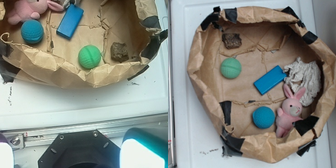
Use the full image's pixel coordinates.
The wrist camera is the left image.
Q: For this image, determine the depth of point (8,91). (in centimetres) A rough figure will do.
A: 25
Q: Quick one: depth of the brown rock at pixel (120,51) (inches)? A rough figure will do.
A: 10
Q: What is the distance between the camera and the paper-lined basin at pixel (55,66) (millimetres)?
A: 168
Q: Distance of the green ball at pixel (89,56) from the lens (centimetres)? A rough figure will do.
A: 25
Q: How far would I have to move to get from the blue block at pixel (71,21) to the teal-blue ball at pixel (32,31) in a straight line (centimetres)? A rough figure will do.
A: 7
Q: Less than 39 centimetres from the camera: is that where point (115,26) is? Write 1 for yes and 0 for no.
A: 1
